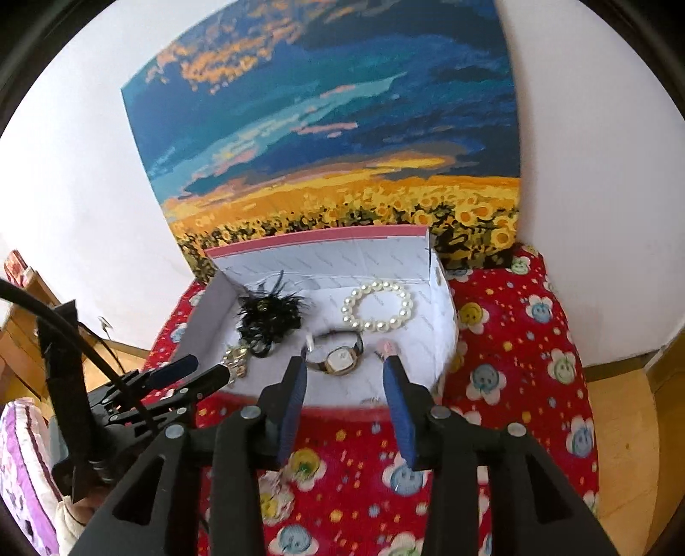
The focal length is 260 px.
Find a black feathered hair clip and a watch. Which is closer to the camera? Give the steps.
Black feathered hair clip: pixel (269, 315), depth ≈ 27.6 cm
Watch: pixel (341, 362), depth ≈ 24.9 cm
Depths: 24.9 < 27.6
Closer: watch
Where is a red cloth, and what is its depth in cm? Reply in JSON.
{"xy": [346, 497], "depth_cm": 16.3}
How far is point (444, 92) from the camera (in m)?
0.177
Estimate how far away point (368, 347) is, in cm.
25.6
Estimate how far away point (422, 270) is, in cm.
28.0
